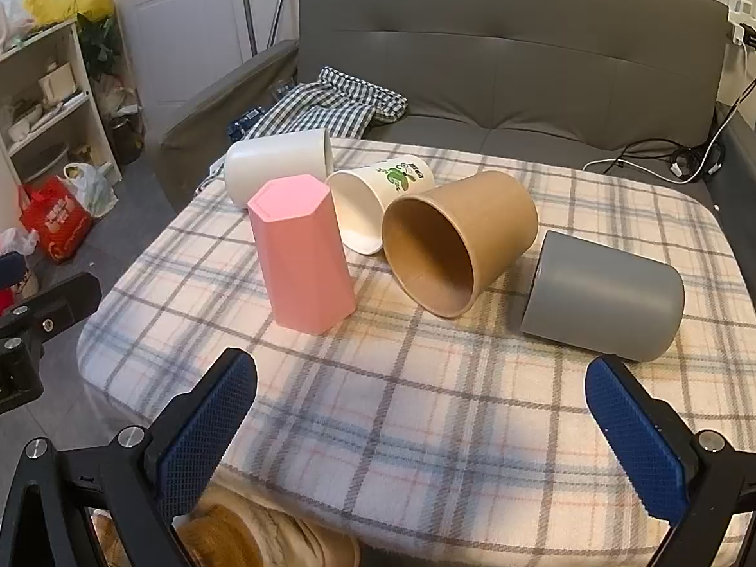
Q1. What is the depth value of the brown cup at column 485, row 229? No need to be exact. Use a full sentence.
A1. From the look of it, the brown cup at column 485, row 229 is 24 cm from the camera.

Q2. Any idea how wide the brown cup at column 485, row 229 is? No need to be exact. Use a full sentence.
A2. The brown cup at column 485, row 229 is roughly 7 cm across.

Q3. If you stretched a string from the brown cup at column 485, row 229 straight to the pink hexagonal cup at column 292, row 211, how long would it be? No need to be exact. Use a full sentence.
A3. The brown cup at column 485, row 229 and the pink hexagonal cup at column 292, row 211 are 11 cm apart.

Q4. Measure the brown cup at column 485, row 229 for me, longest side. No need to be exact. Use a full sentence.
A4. The physical length of the brown cup at column 485, row 229 comes to roughly 11 cm.

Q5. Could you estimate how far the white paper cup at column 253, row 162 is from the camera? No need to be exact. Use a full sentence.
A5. Along the camera's viewing axis, the white paper cup at column 253, row 162 is 33 cm out.

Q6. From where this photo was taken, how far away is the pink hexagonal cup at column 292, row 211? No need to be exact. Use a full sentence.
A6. The estimated depth of the pink hexagonal cup at column 292, row 211 from the camera is 22 cm.

